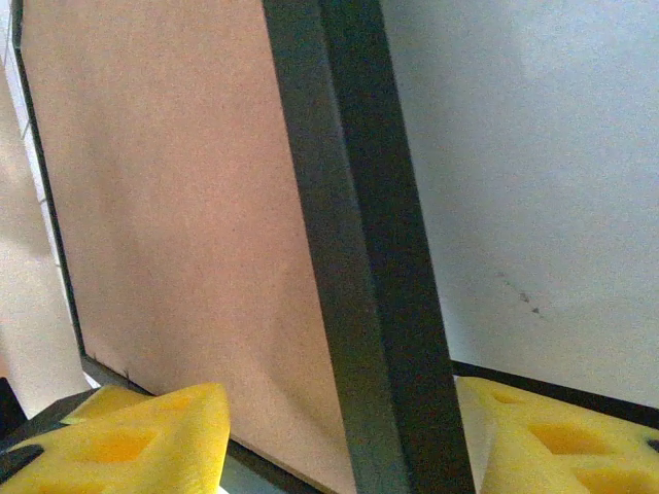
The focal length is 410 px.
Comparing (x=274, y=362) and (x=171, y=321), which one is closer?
(x=274, y=362)

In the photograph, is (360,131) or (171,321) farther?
(171,321)

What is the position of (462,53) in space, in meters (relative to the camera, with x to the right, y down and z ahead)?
(0.027, -0.039, 0.080)

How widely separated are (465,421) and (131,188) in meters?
0.202

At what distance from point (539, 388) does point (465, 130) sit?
0.056 meters

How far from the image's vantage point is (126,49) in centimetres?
18.9

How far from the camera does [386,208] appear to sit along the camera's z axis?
0.076 meters

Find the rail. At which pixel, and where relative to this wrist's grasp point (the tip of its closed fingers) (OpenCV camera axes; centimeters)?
(360,258), offset (0.4, -3.3, -1.7)

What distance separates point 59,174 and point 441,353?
0.364 m

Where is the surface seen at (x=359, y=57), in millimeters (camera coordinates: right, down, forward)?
(6, -37, 77)

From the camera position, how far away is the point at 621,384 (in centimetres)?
7.2

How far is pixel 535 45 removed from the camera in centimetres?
7.0

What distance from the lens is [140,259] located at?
0.226 meters

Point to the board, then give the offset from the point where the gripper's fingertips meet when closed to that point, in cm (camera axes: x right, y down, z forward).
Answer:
(176, 206), offset (-6.9, -5.4, 8.6)

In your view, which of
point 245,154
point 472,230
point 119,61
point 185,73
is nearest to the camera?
point 472,230

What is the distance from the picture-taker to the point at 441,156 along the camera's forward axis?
0.089 m

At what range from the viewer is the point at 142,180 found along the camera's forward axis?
203mm

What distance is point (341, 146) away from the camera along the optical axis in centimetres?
7.6

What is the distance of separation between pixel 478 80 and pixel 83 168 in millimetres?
280
